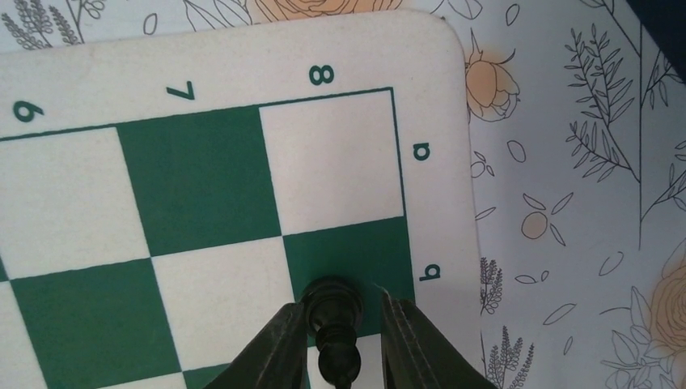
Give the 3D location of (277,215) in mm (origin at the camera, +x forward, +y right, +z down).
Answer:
(100, -19, 5)

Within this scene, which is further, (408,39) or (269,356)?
(408,39)

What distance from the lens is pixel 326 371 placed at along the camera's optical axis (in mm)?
83

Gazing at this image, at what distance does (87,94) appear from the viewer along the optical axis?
88mm

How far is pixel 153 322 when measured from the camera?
101 millimetres

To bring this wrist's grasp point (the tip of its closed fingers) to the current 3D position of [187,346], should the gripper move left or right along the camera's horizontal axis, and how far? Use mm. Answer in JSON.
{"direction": "left", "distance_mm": 49}

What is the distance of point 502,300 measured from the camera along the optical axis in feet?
0.379

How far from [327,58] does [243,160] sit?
3.6 centimetres

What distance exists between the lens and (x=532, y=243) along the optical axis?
113mm

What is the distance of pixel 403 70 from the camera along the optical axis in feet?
0.318

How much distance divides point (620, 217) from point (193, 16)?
0.144 m

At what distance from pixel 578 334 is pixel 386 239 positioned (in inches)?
3.18

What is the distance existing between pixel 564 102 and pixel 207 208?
111mm

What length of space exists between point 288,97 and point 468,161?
0.056 meters

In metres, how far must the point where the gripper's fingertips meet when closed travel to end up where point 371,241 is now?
0.024

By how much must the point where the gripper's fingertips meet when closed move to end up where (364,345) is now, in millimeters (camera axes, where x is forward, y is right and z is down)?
(15, 4, 13)

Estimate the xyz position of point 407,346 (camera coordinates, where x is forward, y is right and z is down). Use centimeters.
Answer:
(6.5, 1.2, 2.8)

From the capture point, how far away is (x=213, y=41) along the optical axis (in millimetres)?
89

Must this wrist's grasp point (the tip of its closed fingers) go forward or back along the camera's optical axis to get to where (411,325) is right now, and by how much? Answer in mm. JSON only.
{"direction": "back", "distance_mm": 21}

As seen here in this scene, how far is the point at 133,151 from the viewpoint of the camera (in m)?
0.091

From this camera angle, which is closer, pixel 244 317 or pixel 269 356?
pixel 269 356

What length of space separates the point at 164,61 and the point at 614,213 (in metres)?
0.145

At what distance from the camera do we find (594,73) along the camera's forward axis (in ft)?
0.344

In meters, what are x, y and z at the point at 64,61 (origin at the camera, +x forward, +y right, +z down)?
(0.086, -0.070, -0.034)
